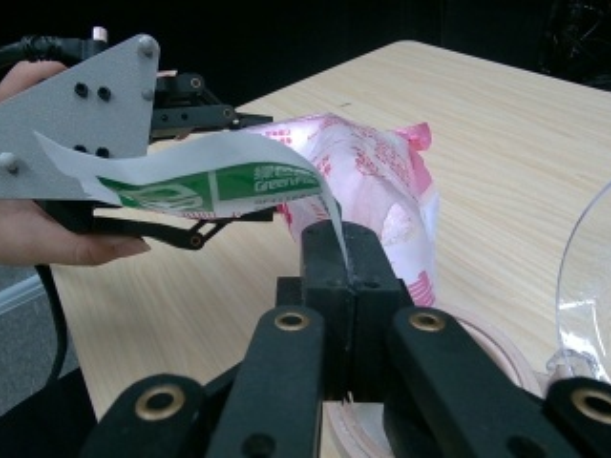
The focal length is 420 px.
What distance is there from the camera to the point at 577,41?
164.2 centimetres

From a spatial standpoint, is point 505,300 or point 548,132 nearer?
point 505,300

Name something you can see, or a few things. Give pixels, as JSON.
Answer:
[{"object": "thin curling strip", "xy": [210, 176]}]

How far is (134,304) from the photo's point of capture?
327 millimetres

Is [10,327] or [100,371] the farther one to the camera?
[10,327]

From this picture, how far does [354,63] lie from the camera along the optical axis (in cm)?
62.8

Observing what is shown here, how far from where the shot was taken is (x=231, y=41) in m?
1.25

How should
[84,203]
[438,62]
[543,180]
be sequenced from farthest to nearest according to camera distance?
[438,62]
[543,180]
[84,203]

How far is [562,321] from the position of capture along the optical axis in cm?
14.7

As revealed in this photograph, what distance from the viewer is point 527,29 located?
1376 mm

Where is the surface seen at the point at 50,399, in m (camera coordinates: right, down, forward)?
(-0.223, 0.150, 0.358)

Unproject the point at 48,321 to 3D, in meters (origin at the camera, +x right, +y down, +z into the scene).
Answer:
(-0.729, 0.263, 1.160)

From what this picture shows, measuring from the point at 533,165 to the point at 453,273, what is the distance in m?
0.16

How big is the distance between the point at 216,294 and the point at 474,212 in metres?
0.23

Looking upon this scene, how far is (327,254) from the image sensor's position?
0.303 feet

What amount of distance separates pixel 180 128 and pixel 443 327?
7.08 inches

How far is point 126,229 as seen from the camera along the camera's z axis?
205mm

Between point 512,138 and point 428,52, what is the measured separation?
0.853 ft
